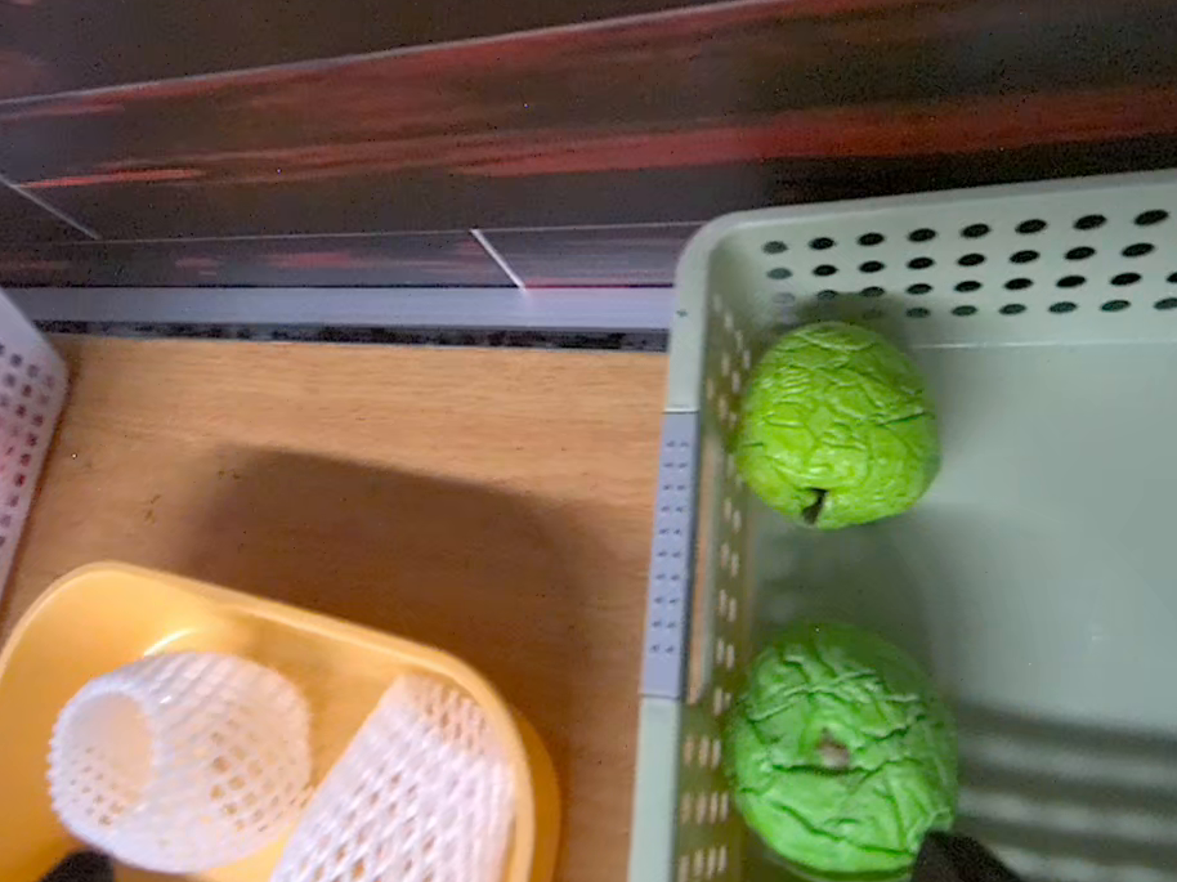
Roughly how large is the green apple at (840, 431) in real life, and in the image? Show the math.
Actual span ≈ 6.0 cm
Endpoints: (810, 523), (873, 332)
Span in pixels = √((873 − 810)² + (523 − 332)²) = 201 px
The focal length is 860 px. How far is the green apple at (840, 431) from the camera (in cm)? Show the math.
Depth = focal length × actual span ÷ span in pixels = 860 × 6.0 ÷ 201 = 25.7 cm
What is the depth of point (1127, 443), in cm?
28.9
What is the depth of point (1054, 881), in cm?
25.9
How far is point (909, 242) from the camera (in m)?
0.276
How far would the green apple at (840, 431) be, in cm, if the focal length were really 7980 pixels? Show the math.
Depth = focal length × actual span ÷ span in pixels = 7980 × 6.0 ÷ 201 = 238.2 cm
